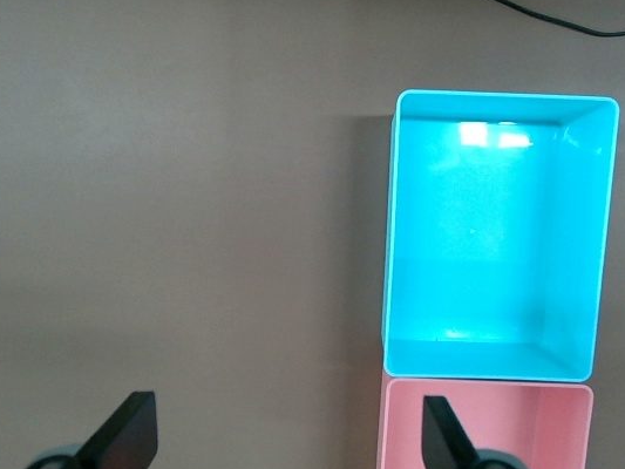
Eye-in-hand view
the depth at the blue bin @ (495, 238)? Answer in cm. Return JSON.

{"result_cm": 59.5}

the depth at the point at (505, 304)? Answer in cm. Return JSON.

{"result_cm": 60.3}

the depth at the point at (593, 33)? Answer in cm. Return JSON.

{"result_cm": 56.5}

the depth at the point at (121, 177)? Answer in cm. Return JSON.

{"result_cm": 60.1}

